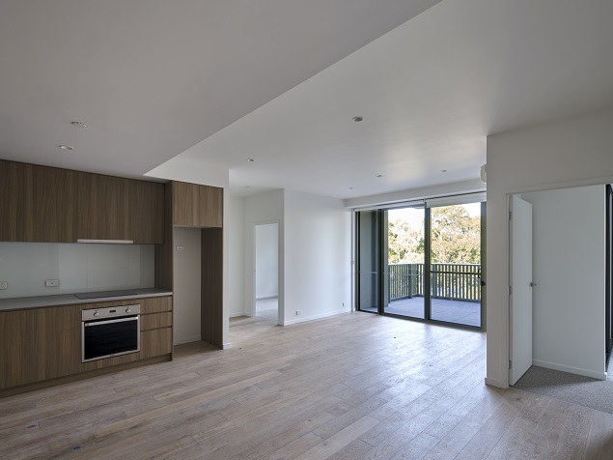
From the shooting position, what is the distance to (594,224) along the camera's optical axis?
12.6ft

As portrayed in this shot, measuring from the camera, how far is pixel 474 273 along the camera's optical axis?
6.53m

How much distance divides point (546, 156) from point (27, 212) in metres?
5.28

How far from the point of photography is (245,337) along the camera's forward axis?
547 cm

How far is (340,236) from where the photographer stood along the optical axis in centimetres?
765

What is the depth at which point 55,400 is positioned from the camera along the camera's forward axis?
3.11 meters

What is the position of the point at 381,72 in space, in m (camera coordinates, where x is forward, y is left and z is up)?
(2.32, -0.50, 1.04)

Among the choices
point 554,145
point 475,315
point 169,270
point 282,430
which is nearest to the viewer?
point 282,430

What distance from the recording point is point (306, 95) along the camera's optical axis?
263 centimetres

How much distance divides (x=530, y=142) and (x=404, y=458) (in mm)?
3044

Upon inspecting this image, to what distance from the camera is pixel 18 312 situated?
3.21 m

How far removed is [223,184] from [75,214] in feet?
6.12

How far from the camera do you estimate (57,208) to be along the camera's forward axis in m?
3.73

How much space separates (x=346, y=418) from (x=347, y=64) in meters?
2.74

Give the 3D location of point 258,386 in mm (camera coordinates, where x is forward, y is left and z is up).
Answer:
(3514, 517, -1650)

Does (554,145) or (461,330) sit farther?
(461,330)

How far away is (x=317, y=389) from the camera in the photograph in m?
3.44

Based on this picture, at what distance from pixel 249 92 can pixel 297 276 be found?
4.96 m

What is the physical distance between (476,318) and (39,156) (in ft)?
23.2

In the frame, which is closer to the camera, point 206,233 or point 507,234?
point 507,234

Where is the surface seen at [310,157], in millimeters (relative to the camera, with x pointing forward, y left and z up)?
(4320, -38, 912)

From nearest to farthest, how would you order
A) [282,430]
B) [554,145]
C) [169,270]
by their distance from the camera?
[282,430] → [554,145] → [169,270]

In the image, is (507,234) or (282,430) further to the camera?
(507,234)
